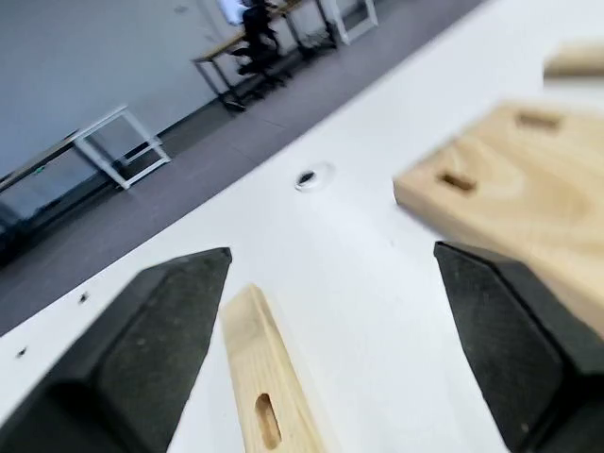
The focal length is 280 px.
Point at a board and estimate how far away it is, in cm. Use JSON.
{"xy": [276, 419], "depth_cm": 17.0}
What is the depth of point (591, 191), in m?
0.185
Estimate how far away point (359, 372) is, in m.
0.188
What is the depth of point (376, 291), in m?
0.227
